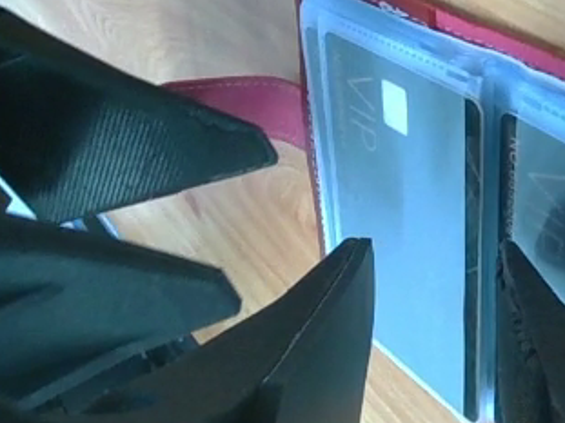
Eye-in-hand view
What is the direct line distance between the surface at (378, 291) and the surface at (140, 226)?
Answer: around 0.292 m
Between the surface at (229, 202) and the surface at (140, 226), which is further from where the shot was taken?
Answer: the surface at (140, 226)
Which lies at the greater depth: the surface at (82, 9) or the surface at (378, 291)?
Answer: the surface at (82, 9)
